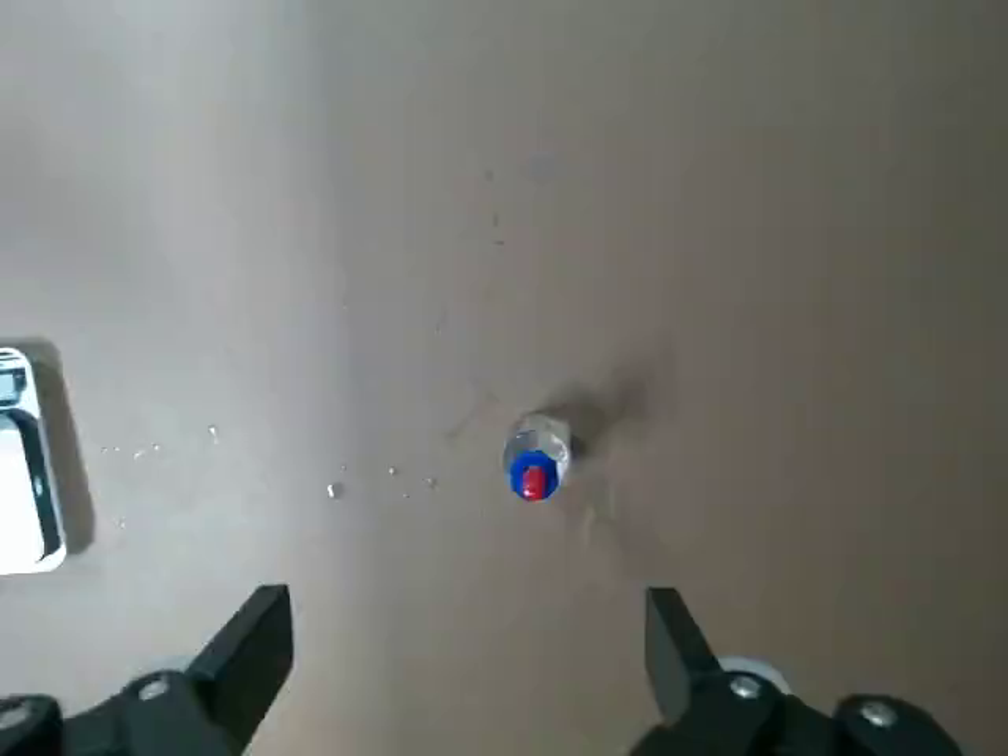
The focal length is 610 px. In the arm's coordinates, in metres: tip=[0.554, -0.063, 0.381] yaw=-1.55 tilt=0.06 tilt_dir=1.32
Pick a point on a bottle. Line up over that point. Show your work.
Bottle: at (537, 452)
Spot straight below the gripper: (524, 401)
Error right in the picture ~ 0.012 m
Error up in the picture ~ -0.024 m
Picture right, in the arm's axes = (cos(yaw), sin(yaw)) = (cos(-1.55), sin(-1.55)) = (0.021, -1.000)
Picture up, in the arm's axes = (-sin(yaw), cos(yaw)) = (1.000, 0.021)
Move = error right * picture right + error up * picture up = 0.012 * (0.021, -1.000) + (-0.024) * (1.000, 0.021) = (-0.024, -0.013) m
Target = tip + move = (0.554, -0.063) + (-0.024, -0.013) = (0.530, -0.076) m
Length of the move = sqrt((-0.024)**2 + (-0.013)**2) = 0.027 m
Lined up to begin with (within 0.02 m)? 0.027 >= 0.02, so no
